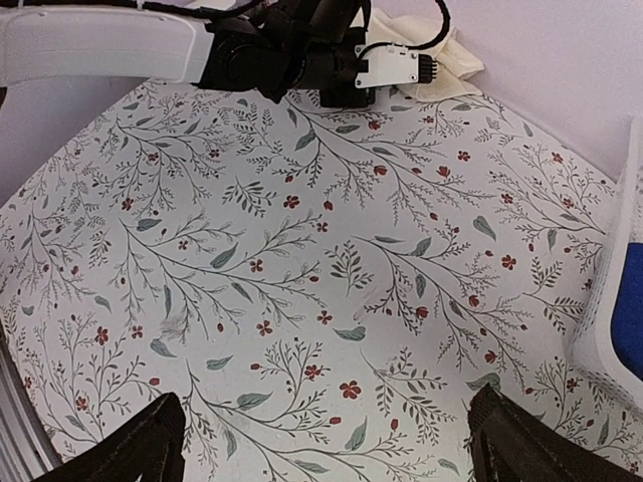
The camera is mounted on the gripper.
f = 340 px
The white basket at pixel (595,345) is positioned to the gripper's right.
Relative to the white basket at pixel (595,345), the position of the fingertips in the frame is lower.
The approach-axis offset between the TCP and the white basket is 6.4 centimeters.
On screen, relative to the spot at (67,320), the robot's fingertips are lower.
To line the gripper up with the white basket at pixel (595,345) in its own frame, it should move 18.5 centimeters right and 5.4 centimeters down.
